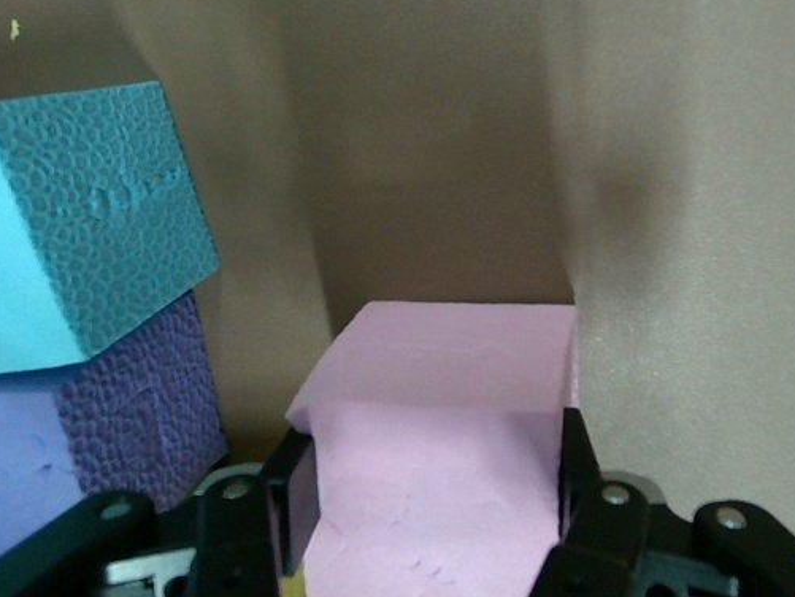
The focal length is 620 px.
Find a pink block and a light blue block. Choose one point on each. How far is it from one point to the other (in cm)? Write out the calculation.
Pink block: pixel (432, 404), depth ~ 12.6 cm
Light blue block: pixel (89, 234), depth ~ 14.4 cm
Gap in the image plane ~ 8.9 cm
Depth gap = 14.4 - 12.6 = 1.8 cm
Total distance = sqrt(gap in the image plane**2 + depth gap**2) = sqrt(8.9**2 + 1.8**2) = 9.1 cm
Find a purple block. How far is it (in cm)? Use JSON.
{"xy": [124, 419], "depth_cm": 16.3}
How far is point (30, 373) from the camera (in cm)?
14.5
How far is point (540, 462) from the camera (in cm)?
12.4
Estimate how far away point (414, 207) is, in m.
0.177
